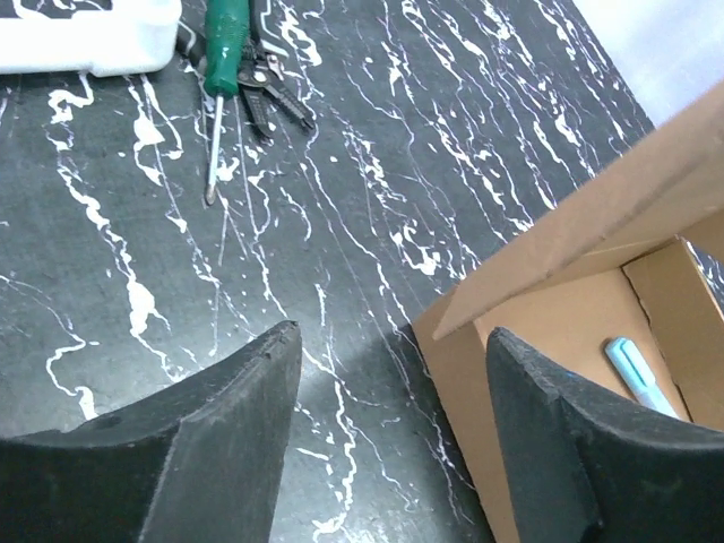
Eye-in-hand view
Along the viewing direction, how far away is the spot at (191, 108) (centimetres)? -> 32.1 cm from the camera.
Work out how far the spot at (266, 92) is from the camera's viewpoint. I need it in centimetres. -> I'd say 35.5 cm.
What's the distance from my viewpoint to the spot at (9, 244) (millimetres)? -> It's about 241 mm away.
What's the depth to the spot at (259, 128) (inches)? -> About 13.0 in from the camera.
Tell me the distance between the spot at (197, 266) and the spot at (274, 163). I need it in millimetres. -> Somewhere around 93 mm.
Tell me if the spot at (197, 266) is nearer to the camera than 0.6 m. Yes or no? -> Yes
